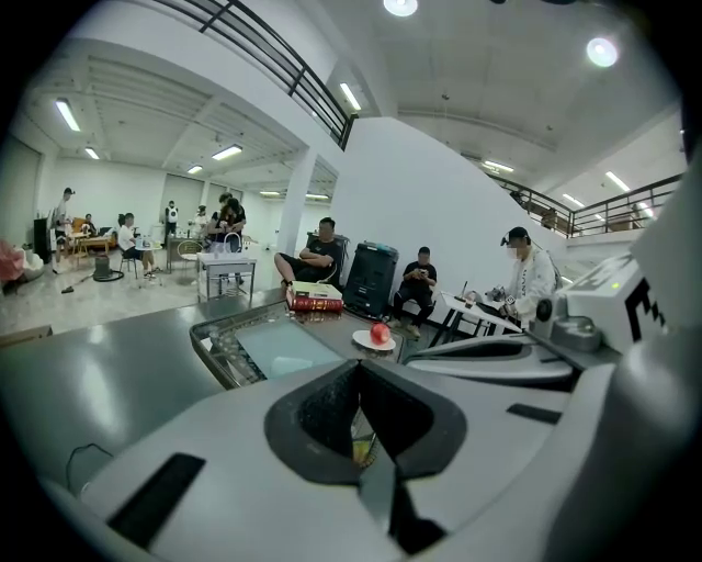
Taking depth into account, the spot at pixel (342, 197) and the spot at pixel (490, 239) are 8.8 ft apart.
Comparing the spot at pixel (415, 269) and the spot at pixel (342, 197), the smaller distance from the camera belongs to the spot at pixel (415, 269).
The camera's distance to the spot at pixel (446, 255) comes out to 7.8 ft.
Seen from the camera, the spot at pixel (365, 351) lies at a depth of 1.9 ft.
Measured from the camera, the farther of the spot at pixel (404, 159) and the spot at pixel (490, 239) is the spot at pixel (404, 159).
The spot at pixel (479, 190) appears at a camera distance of 6.8 ft.
